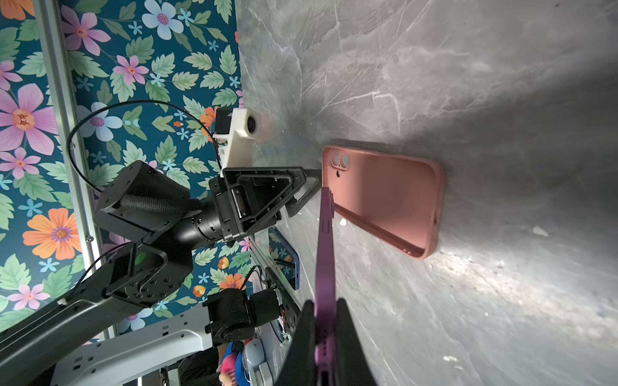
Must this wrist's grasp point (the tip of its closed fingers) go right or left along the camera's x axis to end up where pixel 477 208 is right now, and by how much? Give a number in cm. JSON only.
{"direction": "right", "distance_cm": 10.0}

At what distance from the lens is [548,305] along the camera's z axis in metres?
0.113

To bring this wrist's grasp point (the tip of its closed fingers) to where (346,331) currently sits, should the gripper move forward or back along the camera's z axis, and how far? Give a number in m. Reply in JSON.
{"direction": "back", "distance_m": 0.022}

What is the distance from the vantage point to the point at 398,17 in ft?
0.560

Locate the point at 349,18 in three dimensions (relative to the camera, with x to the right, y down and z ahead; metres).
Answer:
(0.027, -0.159, 0.218)

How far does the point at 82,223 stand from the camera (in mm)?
526

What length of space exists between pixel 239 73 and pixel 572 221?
794 mm

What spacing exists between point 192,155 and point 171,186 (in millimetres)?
480

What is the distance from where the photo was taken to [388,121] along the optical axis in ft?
0.622

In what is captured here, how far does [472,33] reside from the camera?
0.426 feet

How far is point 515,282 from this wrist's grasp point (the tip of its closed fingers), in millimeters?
116

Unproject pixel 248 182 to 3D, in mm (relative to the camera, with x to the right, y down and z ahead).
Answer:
(-76, -4, 223)

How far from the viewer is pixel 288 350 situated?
0.066 metres

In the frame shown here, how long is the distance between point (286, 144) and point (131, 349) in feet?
1.272

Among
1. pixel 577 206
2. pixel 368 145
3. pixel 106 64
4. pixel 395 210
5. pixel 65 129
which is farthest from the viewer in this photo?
pixel 106 64

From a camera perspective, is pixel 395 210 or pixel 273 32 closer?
pixel 395 210

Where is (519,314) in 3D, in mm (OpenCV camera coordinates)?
(114, 70, 124)

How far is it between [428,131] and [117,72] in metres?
0.758

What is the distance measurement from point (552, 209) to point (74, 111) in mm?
819

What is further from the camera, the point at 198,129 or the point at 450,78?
the point at 198,129

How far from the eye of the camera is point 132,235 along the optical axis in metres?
0.238

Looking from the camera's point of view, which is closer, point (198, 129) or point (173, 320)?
point (173, 320)

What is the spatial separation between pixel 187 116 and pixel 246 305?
1.737 feet

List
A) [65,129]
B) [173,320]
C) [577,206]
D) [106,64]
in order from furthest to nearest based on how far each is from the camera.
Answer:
[106,64]
[65,129]
[173,320]
[577,206]

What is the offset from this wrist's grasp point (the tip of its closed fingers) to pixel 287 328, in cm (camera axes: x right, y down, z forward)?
(-7.2, 23.1, 36.1)

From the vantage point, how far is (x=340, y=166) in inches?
10.05

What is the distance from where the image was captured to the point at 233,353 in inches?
29.76
